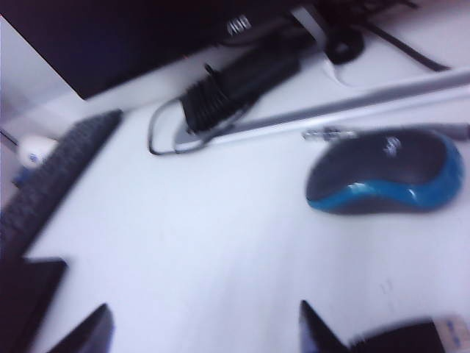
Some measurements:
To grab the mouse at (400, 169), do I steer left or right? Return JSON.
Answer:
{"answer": "right"}
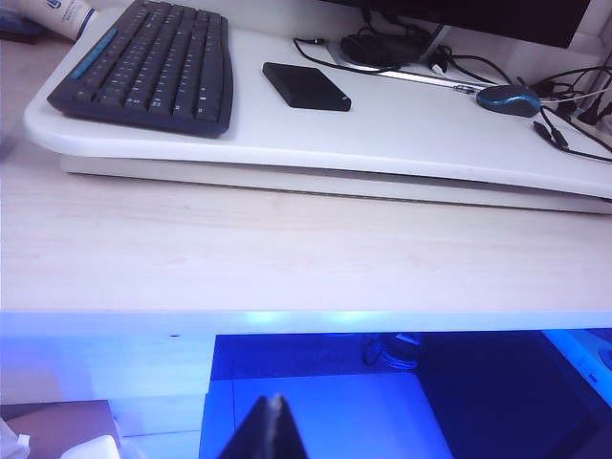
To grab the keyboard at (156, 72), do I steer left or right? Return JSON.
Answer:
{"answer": "left"}
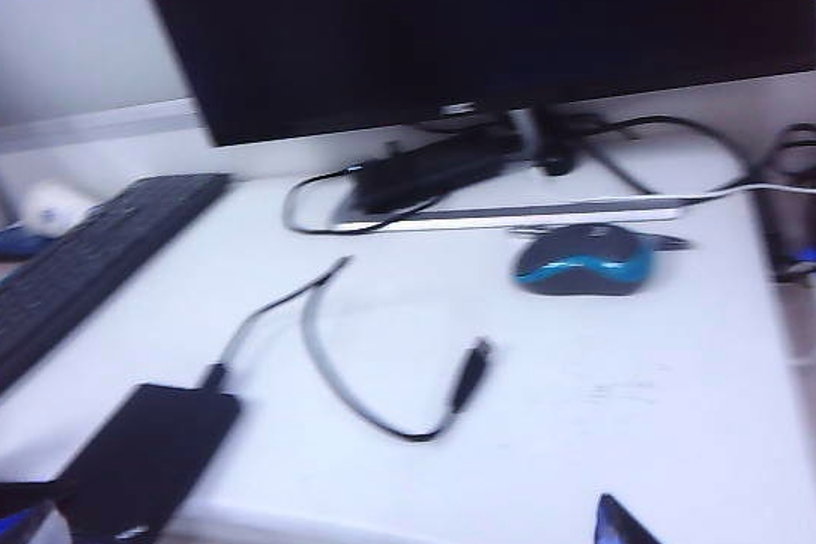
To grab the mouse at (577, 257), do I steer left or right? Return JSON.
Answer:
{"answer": "right"}
